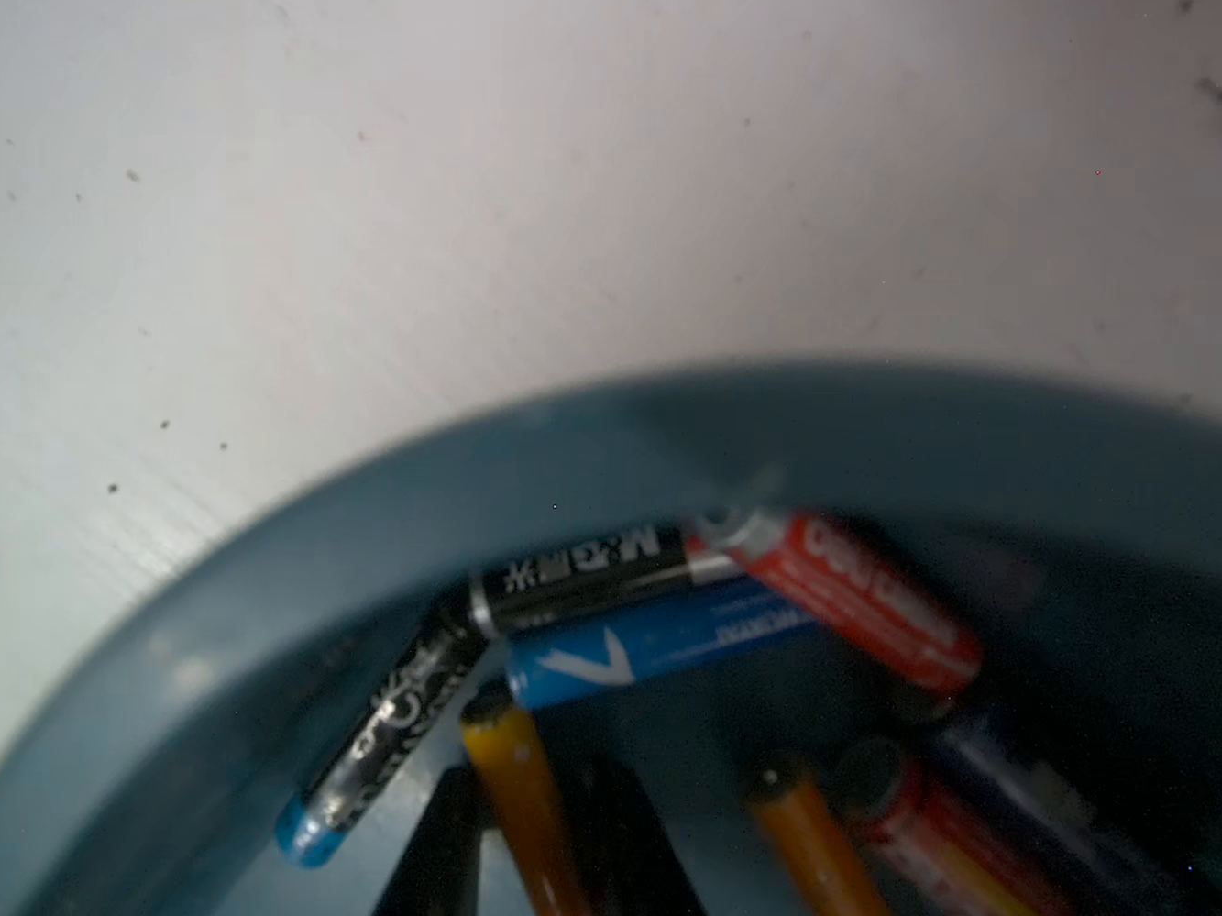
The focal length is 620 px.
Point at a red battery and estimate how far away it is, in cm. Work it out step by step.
Pixel: (803, 555)
Opposite edges: (822, 622), (872, 550)
Size in the image = √((872 − 822)² + (622 − 550)²) = 88 px
True size ≈ 1.0 cm
Distance from the camera = focal length × true size ÷ size in the image = 620 × 1.0 ÷ 88 = 7.0 cm
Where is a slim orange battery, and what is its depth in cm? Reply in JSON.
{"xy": [503, 745], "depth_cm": 8.4}
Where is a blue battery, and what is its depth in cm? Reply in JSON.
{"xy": [583, 657], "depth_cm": 8.0}
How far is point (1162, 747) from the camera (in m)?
0.09
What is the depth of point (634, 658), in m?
0.08
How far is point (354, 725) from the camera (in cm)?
8.8
